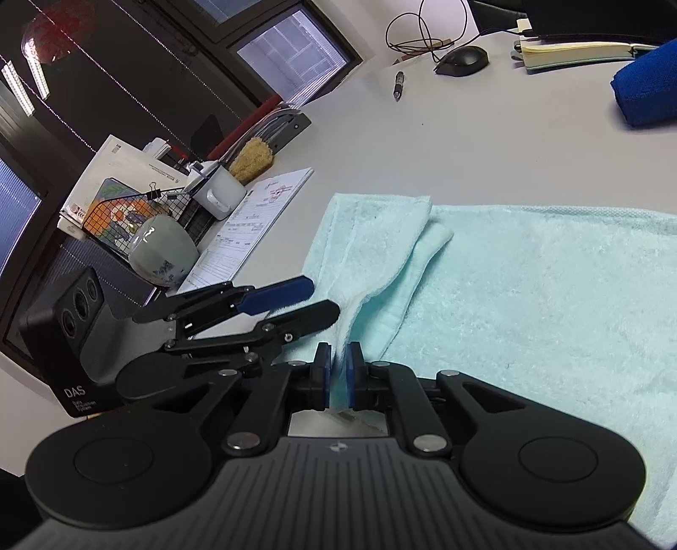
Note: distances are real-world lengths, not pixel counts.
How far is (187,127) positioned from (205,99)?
15.0 centimetres

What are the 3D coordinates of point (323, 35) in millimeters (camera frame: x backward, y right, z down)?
(-1395, -66, -1337)

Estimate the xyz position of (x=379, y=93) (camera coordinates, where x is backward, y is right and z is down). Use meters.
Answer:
(-0.510, 0.081, -0.334)

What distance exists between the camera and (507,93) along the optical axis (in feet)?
0.860

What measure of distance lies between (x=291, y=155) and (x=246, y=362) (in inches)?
20.89

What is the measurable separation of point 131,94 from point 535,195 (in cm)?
133.4

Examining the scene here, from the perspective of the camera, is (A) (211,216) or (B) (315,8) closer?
(A) (211,216)

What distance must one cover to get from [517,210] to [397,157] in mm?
179

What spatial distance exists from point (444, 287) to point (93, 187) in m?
0.799

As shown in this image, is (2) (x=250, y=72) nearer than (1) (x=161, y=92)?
No

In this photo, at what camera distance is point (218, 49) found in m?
1.040

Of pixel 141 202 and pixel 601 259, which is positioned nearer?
pixel 601 259

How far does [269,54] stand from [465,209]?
1.501 m

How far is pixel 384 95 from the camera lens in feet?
1.594

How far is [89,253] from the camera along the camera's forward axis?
2.918 ft

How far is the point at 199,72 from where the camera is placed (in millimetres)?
1041

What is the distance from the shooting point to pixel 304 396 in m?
0.093

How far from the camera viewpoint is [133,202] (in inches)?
23.57

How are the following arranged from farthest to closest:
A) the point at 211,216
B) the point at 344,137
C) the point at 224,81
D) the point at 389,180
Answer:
1. the point at 224,81
2. the point at 211,216
3. the point at 344,137
4. the point at 389,180

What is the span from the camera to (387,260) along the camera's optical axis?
0.191 metres

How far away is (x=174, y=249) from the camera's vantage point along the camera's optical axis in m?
0.529

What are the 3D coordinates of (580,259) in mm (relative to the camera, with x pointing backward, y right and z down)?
(-125, 124, -8)

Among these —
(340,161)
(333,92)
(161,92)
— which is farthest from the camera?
(161,92)
